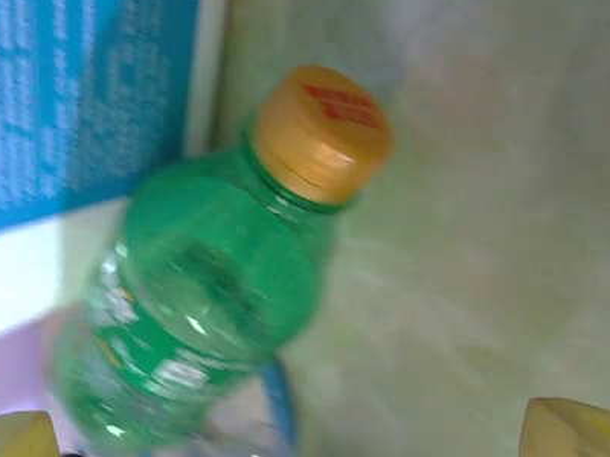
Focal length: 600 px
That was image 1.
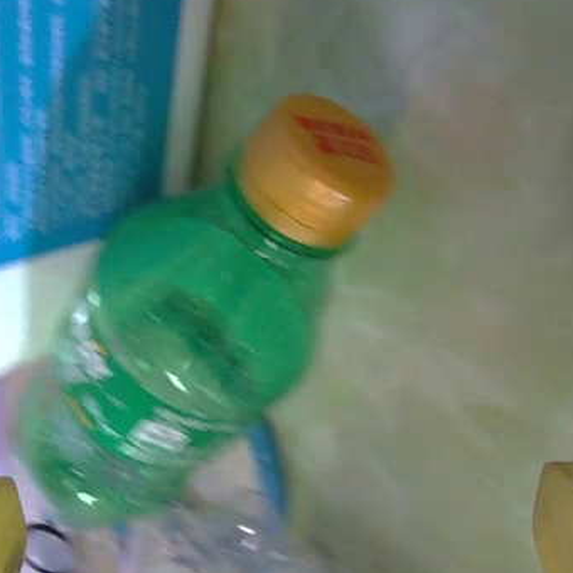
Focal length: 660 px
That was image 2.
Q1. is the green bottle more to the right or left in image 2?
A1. left

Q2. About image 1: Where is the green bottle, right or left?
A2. left

